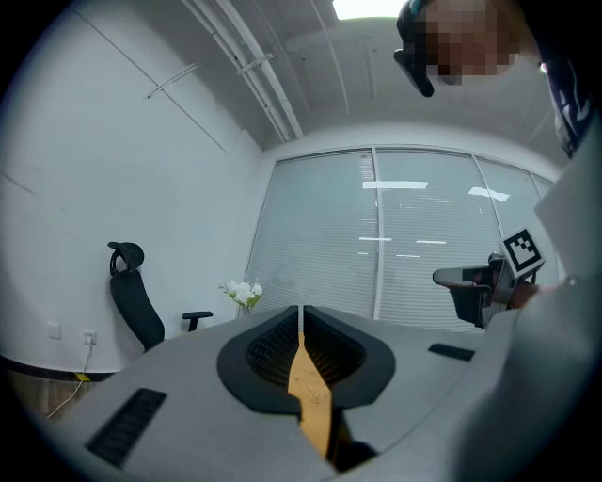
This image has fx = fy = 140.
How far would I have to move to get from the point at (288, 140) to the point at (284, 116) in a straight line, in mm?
approx. 322 mm
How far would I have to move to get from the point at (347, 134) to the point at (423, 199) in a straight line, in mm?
approx. 1079 mm
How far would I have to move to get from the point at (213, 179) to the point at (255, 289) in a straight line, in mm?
approx. 1134 mm
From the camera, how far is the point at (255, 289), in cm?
approx. 54.5 cm
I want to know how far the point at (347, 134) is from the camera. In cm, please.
approx. 134.4 cm
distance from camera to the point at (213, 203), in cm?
approx. 116.2 cm
